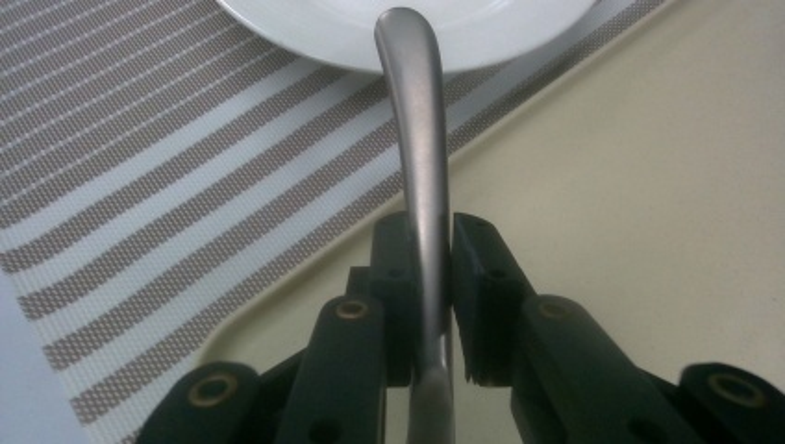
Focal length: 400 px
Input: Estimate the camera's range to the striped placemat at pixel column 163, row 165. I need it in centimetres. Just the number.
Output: 17.7
